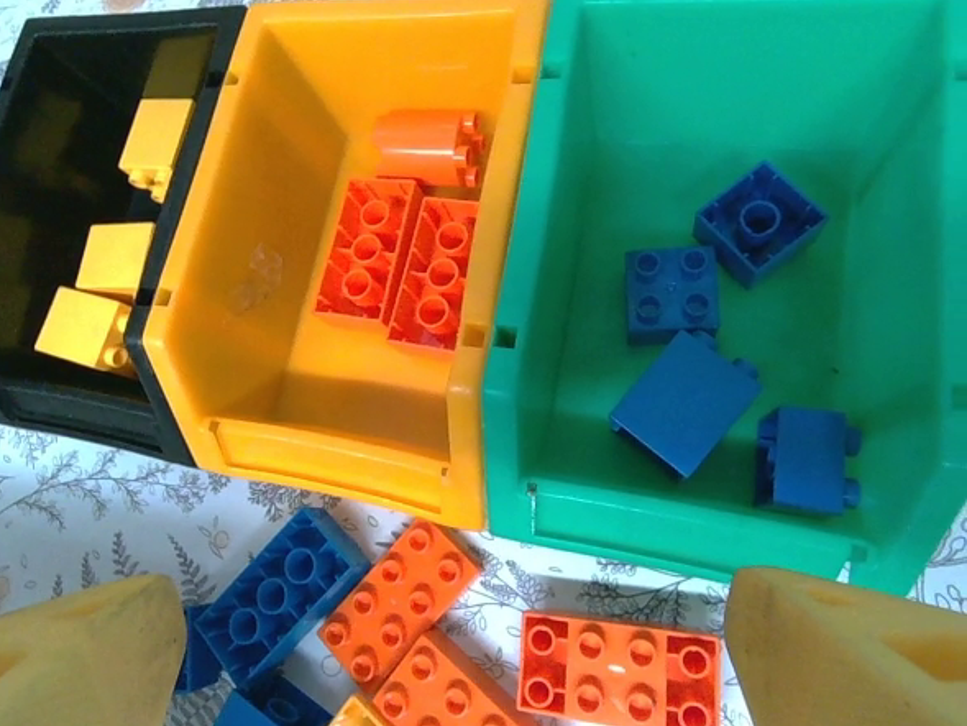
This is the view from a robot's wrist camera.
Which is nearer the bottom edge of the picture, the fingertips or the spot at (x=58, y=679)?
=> The spot at (x=58, y=679).
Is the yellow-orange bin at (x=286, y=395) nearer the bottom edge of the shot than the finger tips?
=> No.
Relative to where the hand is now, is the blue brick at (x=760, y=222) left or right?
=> right
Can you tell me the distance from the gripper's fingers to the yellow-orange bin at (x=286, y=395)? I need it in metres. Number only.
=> 0.206
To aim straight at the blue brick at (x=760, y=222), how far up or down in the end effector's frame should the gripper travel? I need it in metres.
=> 0.018 up
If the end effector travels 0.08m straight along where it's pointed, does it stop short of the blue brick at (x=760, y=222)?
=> Yes.
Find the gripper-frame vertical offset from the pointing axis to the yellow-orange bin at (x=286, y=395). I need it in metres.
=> 0.064 down
